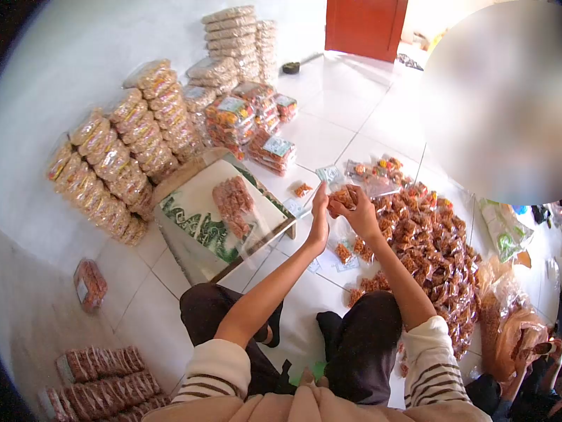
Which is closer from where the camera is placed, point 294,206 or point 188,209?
point 188,209

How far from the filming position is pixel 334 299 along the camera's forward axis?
2.268ft

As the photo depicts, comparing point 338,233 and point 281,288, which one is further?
point 338,233

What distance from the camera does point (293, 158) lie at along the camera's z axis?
928 millimetres

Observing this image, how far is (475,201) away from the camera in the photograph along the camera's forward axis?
83.4cm

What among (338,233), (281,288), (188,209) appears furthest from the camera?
(338,233)

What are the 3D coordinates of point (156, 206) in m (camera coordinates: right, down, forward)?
(-0.476, -0.023, 0.727)

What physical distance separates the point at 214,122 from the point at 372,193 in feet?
2.542

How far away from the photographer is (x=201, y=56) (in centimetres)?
93.2

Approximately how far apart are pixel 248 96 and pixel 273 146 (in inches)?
11.45

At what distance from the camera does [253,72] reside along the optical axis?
983 mm

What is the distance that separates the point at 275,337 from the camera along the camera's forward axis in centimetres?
62.1

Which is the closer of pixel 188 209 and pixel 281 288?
pixel 281 288

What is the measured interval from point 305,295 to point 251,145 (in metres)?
0.651

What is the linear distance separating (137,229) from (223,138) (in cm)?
58.5

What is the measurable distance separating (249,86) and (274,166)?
457 millimetres

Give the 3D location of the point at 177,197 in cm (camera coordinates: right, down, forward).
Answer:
(-38.9, -5.3, 74.0)

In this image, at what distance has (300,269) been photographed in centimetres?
38.3

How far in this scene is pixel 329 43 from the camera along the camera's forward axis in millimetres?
1360

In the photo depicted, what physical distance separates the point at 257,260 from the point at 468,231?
1.017 m

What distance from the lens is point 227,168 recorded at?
2.487 feet

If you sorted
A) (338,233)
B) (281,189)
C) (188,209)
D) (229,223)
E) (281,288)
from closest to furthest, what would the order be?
(281,288) < (229,223) < (188,209) < (338,233) < (281,189)

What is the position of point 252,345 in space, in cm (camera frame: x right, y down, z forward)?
(-6.9, 29.9, 41.3)
